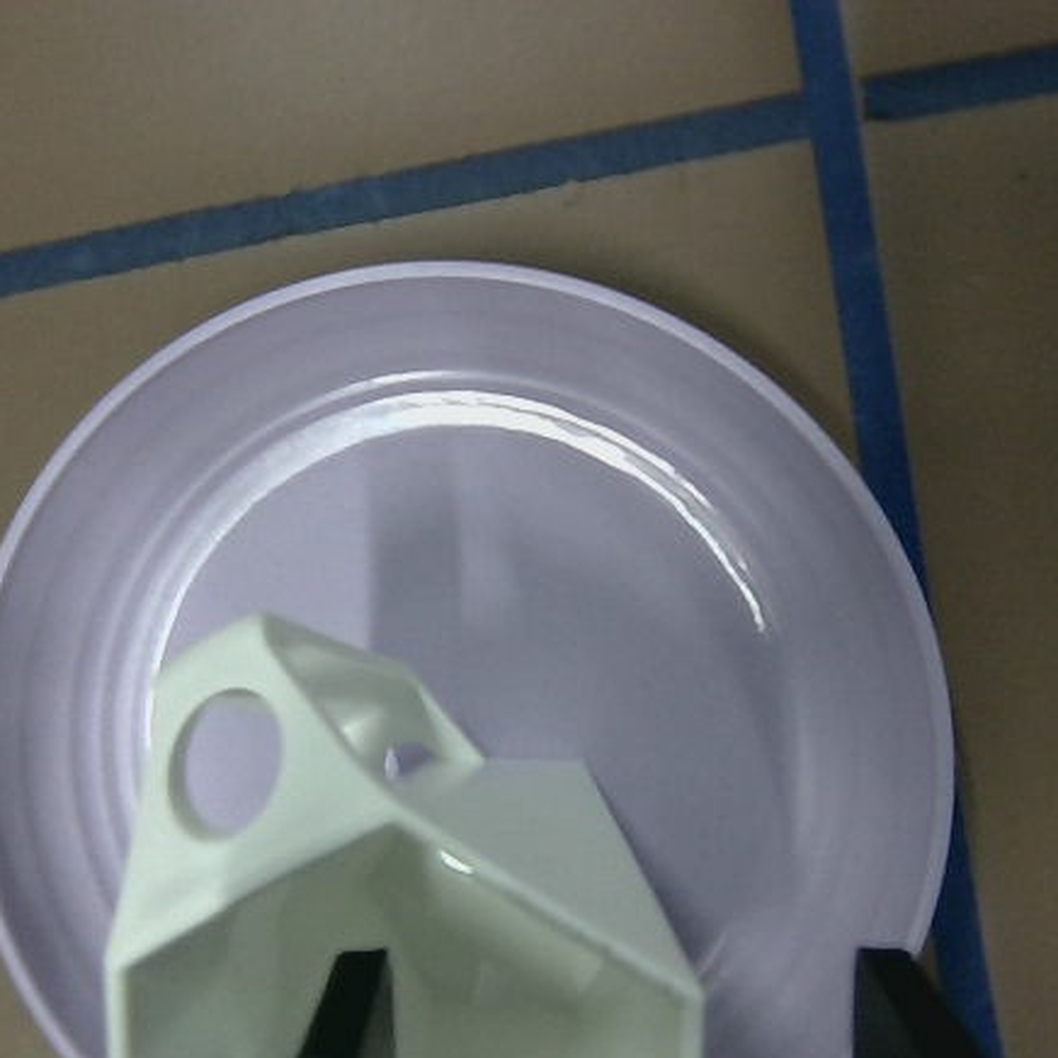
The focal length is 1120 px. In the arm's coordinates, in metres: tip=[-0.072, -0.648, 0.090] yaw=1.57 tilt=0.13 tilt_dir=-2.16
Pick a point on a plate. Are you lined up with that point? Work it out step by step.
Plate: pixel (782, 510)
Spot straight below the gripper: (642, 851)
Gap right in the picture ≈ 0.028 m
Gap up in the picture ≈ 0.070 m
Picture right, in the arm's axes = (cos(yaw), sin(yaw)) = (cos(1.57), sin(1.57)) = (0.001, 1.000)
Picture up, in the arm's axes = (-sin(yaw), cos(yaw)) = (-1.000, 0.001)
Move = gap right * picture right + gap up * picture up = 0.028 * (0.001, 1.000) + 0.070 * (-1.000, 0.001) = (-0.070, 0.028) m
New position = tip + move = (-0.072, -0.648) + (-0.070, 0.028) = (-0.142, -0.620) m
Length of the move = sqrt((-0.070)^2 + 0.028^2) = 0.075 m
Lined up (within 0.02 m)? 0.075 >= 0.02, so no
